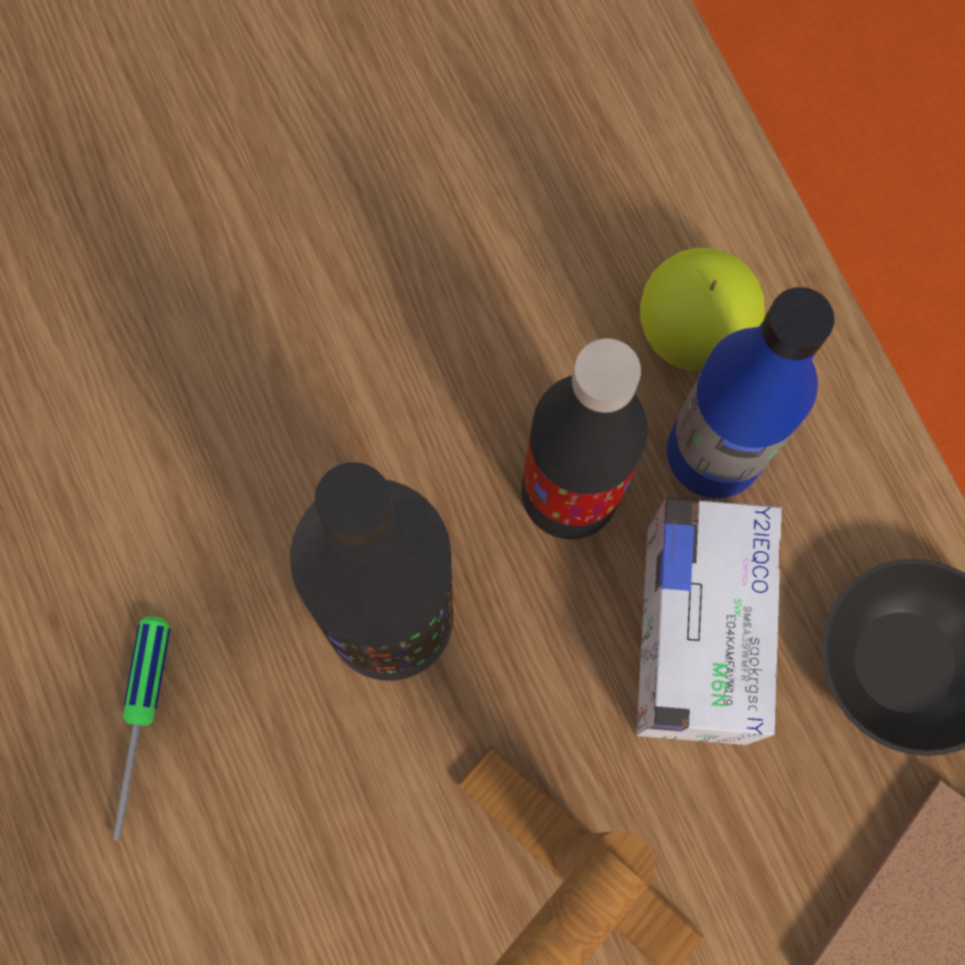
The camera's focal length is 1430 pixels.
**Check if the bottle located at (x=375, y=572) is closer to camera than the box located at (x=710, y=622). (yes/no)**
Yes.

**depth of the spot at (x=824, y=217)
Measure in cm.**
Roughly 189.4 centimetres.

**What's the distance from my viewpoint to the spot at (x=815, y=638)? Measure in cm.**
Roughly 85.2 centimetres.

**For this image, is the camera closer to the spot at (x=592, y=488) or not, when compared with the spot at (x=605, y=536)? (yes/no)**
Yes.

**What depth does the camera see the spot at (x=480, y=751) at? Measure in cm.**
Roughly 83.3 centimetres.

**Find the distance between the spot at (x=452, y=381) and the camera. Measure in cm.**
Roughly 88.8 centimetres.

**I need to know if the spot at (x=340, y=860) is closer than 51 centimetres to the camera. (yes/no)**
No.

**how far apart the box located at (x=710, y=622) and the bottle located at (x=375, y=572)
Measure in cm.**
Roughly 23.0 centimetres.

